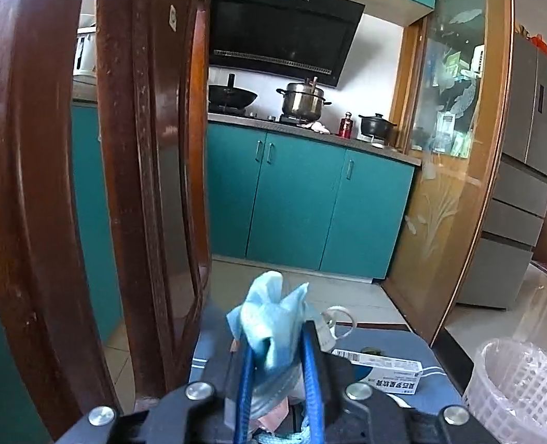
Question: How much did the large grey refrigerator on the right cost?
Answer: The photo can't show what the refrigerator cost, so I can't tell.

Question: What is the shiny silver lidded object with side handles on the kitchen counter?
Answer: A cooking pot

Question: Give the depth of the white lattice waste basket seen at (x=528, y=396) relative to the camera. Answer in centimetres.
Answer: That's 42.1 cm.

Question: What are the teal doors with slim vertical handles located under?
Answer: They are under the kitchen countertop.

